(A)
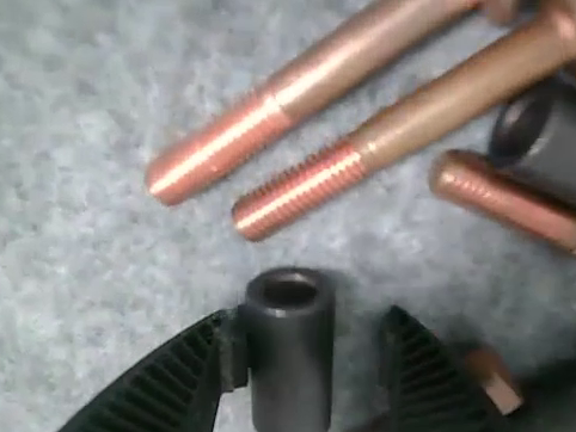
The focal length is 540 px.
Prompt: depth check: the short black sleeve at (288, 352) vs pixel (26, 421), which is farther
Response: pixel (26, 421)

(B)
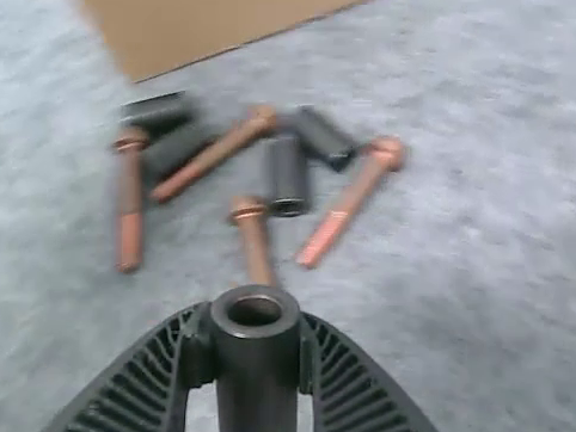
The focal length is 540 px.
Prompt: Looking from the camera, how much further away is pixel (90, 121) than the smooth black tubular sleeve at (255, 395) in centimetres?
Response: 18.4

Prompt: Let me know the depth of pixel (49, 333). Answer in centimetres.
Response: 24.7

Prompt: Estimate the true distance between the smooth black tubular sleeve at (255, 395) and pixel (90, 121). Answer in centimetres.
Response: 23.0

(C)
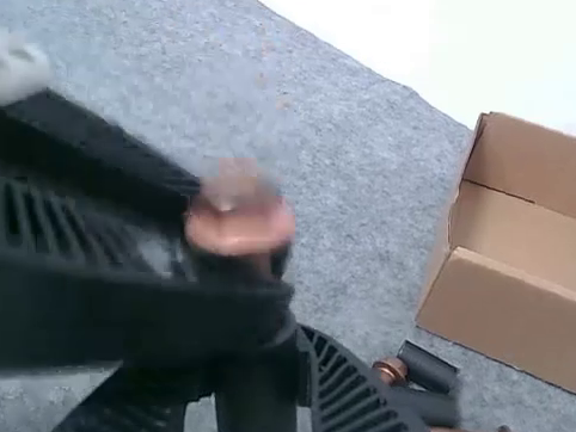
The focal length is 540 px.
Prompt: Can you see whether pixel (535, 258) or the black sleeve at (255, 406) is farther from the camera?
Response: pixel (535, 258)

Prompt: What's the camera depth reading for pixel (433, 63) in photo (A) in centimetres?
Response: 10.3

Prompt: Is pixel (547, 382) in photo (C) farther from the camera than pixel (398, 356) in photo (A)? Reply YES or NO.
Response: YES

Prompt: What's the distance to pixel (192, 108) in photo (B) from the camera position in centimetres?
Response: 27.9

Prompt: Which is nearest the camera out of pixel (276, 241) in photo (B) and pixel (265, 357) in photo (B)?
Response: pixel (265, 357) in photo (B)

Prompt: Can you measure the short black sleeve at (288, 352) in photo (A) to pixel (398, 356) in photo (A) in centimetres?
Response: 2.2

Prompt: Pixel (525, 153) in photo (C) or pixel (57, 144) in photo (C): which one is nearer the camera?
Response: pixel (57, 144) in photo (C)

